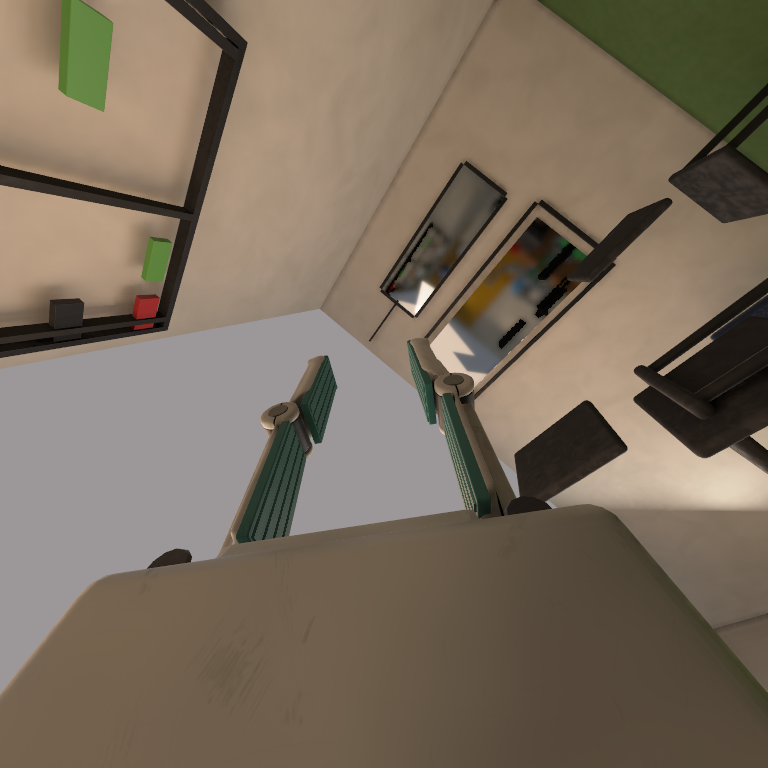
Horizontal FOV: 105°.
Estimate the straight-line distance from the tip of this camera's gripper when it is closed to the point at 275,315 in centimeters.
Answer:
269.7

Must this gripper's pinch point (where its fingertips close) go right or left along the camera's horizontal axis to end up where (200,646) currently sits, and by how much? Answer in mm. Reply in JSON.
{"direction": "left", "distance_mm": 18}

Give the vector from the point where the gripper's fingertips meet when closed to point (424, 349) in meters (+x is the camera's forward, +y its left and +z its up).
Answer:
(-0.010, -0.030, 0.015)

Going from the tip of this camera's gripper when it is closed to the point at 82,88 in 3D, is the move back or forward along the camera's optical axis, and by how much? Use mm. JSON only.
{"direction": "forward", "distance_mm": 600}

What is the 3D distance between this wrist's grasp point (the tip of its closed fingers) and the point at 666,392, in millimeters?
1391

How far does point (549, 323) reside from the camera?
260.7 centimetres

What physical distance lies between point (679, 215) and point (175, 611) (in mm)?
3291

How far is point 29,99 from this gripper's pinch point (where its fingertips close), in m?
1.354

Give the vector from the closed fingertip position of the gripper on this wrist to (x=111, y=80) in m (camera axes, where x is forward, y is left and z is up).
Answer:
(0.701, 0.812, 0.909)

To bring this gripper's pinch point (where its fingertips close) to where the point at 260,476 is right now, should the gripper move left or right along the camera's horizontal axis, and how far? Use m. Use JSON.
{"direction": "left", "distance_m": 0.033}

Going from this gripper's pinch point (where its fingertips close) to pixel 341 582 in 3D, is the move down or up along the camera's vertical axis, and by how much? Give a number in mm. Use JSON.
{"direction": "down", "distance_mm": 35}

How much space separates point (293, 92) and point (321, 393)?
72.95 inches

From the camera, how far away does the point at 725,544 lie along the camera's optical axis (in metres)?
2.761

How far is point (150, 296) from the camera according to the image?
1370 mm

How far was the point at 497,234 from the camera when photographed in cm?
253.5

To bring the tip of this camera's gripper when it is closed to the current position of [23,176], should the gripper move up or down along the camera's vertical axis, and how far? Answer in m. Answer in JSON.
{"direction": "up", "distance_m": 0.564}

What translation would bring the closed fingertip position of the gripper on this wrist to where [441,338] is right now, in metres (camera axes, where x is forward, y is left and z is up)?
(2.798, -0.596, 0.462)

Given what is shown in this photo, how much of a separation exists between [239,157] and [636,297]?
293.7cm

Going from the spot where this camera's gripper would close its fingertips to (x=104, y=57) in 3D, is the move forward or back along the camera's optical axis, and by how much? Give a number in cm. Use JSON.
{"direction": "forward", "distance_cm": 59.4}

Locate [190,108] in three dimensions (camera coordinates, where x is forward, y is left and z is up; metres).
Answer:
(1.077, 0.718, 1.022)
